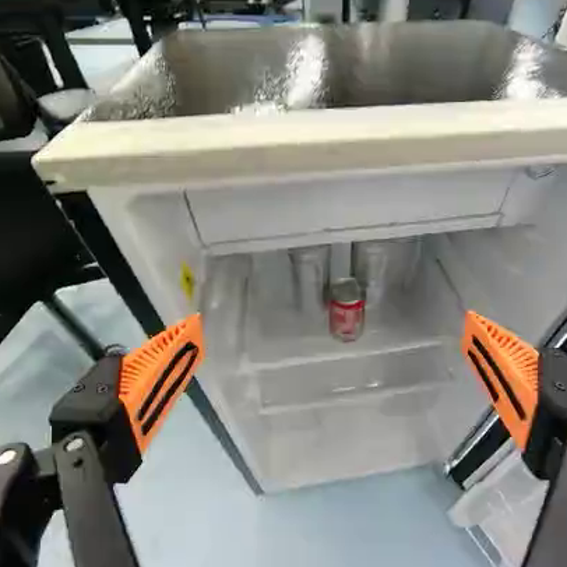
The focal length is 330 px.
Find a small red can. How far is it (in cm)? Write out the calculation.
Location: (345, 295)
Edge pixels: (347, 278), (347, 341)
Apparent size = 341 − 278 = 63 px
Real size ≈ 9.9 cm
Depth = focal length × real size / apparent size = 330 × 9.9 / 63 = 51.9 cm
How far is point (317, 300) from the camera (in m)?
0.549
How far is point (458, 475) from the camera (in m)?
0.706
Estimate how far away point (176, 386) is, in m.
0.155
